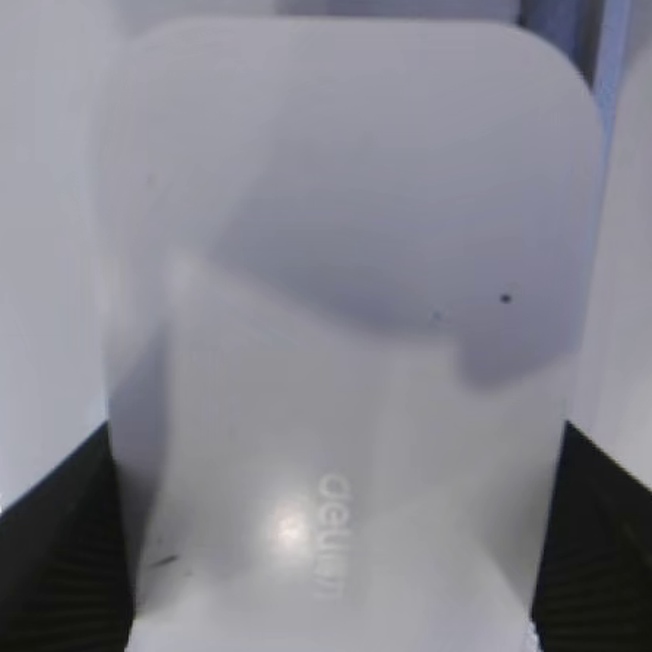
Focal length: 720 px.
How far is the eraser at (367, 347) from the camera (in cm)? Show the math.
True span ~ 5.9 cm
Endpoints: (107, 347), (575, 347)
Span in pixels = 575 - 107 = 468 px
Depth = focal length * true span / span in pixels = 720 * 5.9 / 468 = 9.1 cm
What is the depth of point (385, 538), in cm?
9.9
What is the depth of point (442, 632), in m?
0.106
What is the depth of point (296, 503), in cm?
9.7
